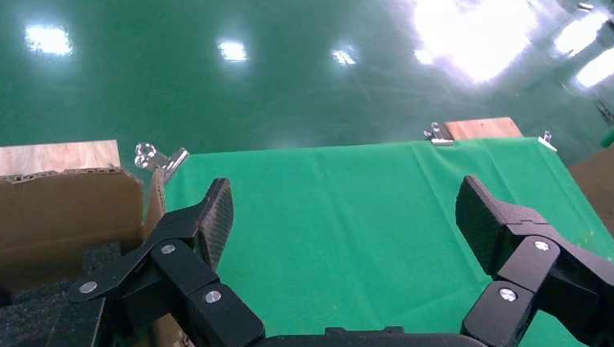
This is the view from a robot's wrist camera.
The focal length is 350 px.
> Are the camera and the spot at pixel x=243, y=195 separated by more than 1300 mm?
Nope.
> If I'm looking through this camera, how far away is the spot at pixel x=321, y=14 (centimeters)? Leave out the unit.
195.4
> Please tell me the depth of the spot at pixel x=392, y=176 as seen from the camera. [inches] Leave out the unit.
28.7
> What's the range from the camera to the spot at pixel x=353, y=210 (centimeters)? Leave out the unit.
64.9
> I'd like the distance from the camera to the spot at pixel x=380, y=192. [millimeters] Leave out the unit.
695
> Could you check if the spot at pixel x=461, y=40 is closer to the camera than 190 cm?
Nope.
